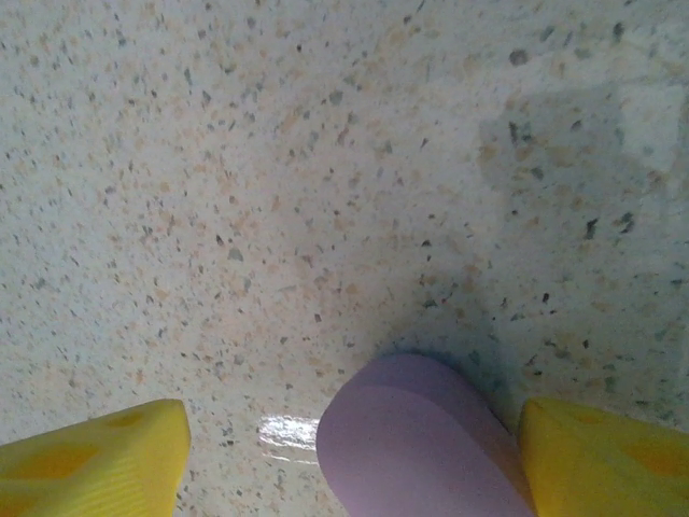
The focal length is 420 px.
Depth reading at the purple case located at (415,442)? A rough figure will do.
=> 9 cm
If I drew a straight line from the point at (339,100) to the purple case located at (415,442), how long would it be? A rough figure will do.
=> 8 cm
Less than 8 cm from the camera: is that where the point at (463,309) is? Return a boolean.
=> False
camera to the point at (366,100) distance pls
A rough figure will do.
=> 10 cm
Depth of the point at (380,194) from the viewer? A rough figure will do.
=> 11 cm
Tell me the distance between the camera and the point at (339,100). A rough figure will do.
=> 10 cm
